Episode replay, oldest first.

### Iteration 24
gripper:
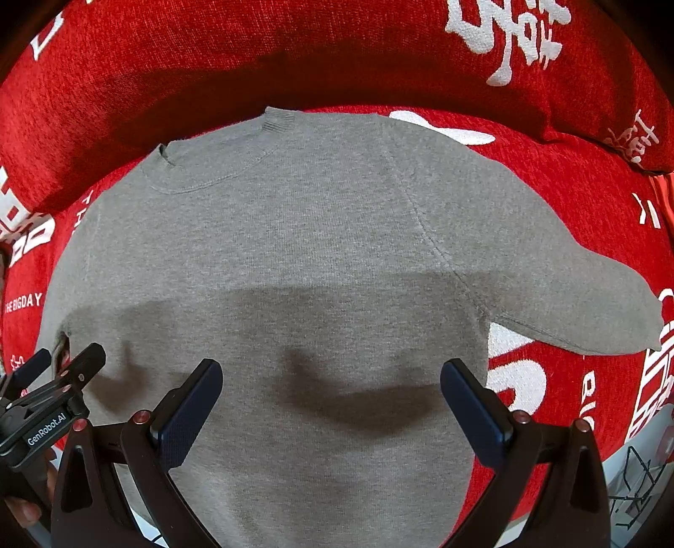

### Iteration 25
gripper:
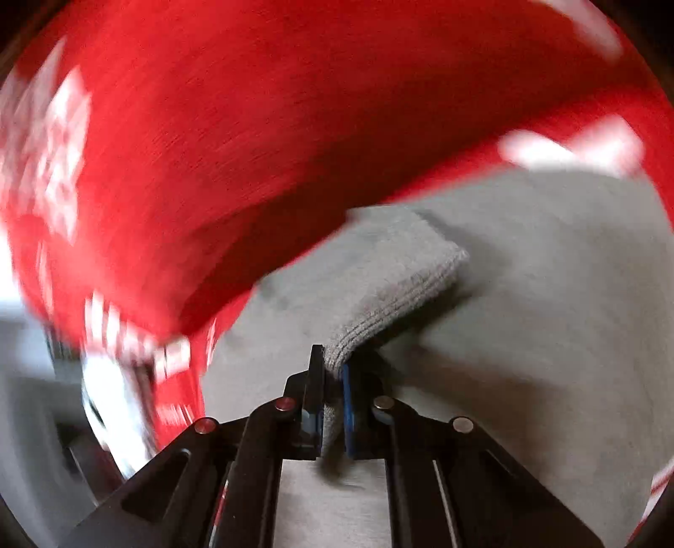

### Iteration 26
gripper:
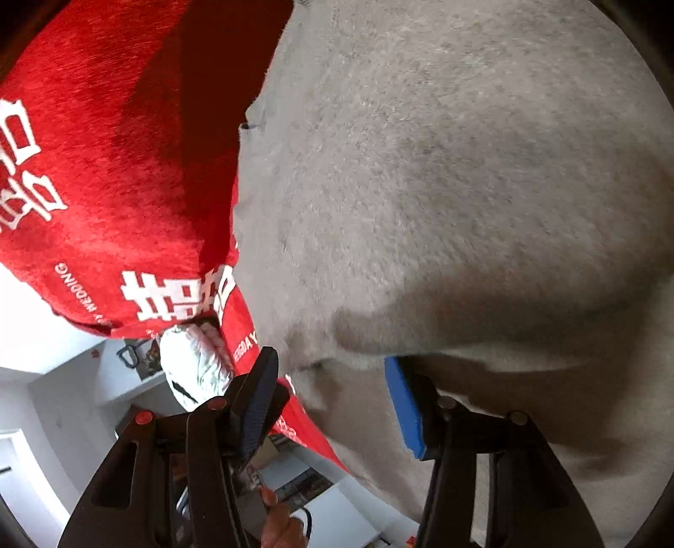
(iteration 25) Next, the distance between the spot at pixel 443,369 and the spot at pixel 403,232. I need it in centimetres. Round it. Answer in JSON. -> {"answer_cm": 8}
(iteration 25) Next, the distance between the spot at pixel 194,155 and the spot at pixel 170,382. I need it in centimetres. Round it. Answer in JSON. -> {"answer_cm": 62}
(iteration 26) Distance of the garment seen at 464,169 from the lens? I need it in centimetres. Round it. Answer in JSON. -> {"answer_cm": 6}
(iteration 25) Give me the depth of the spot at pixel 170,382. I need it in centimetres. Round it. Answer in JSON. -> {"answer_cm": 53}
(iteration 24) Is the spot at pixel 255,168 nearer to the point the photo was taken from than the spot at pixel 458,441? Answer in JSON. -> {"answer": false}
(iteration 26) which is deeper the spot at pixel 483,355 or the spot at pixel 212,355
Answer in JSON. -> {"answer": "spot at pixel 212,355"}
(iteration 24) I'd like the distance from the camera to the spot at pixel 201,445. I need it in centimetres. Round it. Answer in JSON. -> {"answer_cm": 16}
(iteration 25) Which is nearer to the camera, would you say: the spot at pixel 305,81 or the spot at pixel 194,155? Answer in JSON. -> {"answer": "spot at pixel 305,81"}
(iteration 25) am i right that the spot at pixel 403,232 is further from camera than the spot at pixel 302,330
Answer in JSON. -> {"answer": false}
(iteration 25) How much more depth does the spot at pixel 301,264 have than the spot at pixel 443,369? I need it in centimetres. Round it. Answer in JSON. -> {"answer_cm": 11}
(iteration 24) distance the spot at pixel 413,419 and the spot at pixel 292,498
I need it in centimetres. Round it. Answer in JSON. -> {"answer_cm": 11}
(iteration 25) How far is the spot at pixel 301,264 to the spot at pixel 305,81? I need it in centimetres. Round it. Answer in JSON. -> {"answer_cm": 16}
